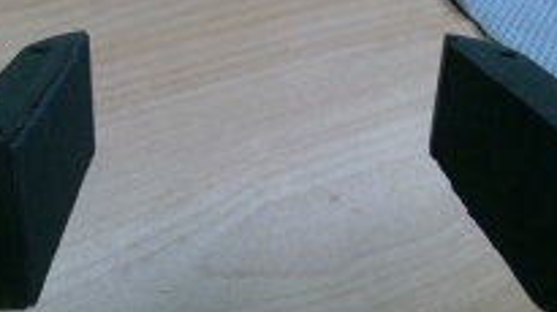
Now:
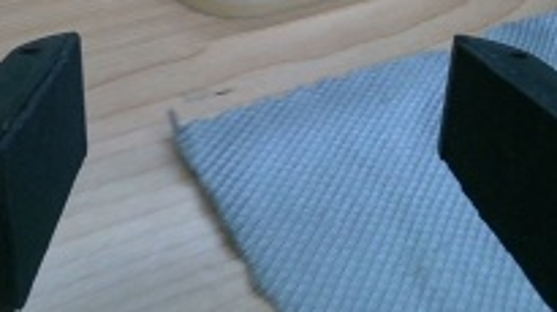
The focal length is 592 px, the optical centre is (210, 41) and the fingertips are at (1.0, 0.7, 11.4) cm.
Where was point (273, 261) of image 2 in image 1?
[494, 22]
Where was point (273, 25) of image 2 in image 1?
out of view
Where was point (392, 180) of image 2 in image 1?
out of view
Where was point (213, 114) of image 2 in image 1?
out of view
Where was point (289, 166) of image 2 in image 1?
out of view
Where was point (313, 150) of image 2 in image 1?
out of view
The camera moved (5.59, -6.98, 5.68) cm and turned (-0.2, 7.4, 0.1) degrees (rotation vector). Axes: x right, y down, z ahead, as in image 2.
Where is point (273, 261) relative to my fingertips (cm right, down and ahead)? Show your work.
Same point in image 1: (494, 22)
Lens distortion: small
Without the rotation = (494, 22) rotated by (0.2, -7.4, -0.1) degrees = (405, 21)
Shift in y = 21 − 261 = -240 px
Pixels from centre = 21 − 41 = -20 px
Depth = (focal length × move down − pixels from centre × move ahead) / shift = (592 × (-6.98) − (-20) × 5.68) / (-240) = (-4132.16 − (-113.6)) / (-240) = -4018.56 / (-240) = 16.7 cm
Right of the camera = (x − centre x) × depth / focal length = (273 − 210) × 16.7 / 592 = 1.8 cm
Down from the camera = (y − centre y) × depth / focal length = (261 − 41) × 16.7 / 592 = 6.2 cm
Offset = (right, down, depth) − fingertips = (1.8, 6.2, 16.7) − (1.0, 0.7, 11.4) = (0.8, 5.5, 5.3) cm
Between the fingers? no
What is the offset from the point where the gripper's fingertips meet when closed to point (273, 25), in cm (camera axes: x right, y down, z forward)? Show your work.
Same point in image 1: out of view, so can't triangulate
Estimated depth ≈ 23.5 cm
Right of the camera = (x − centre x) × depth / focal length = (273 − 210) × 23.5 / 592 = 2.5 cm
Down from the camera = (y − centre y) × depth / focal length = (25 − 41) × 23.5 / 592 = -0.6 cm
Offset = (right, down, depth) − fingertips = (2.5, -0.6, 23.5) − (1.0, 0.7, 11.4) = (1.5, -1.3, 12.1) cm
Between the fingers? no
